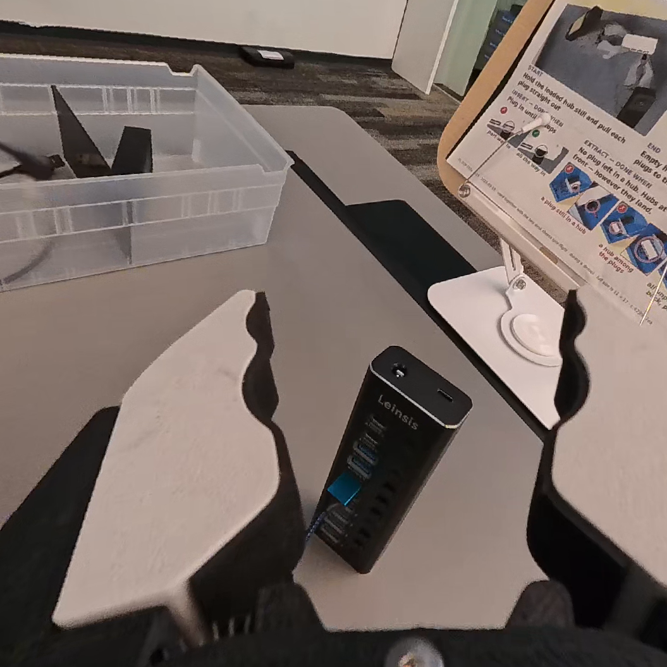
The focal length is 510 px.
Prompt: Can you tell how far the hub @ <399, 452> is from the camera? (in centimeters)
Response: Looks like 25.1 centimeters.

Prompt: How far is the hub @ <399, 452> located from pixel <291, 554>? (in centimeters)
Response: Just about 17.6 centimeters.

Prompt: Could you estimate how far pixel <187, 317> is from the camera? (in centimeters)
Response: It's 46.6 centimeters away.

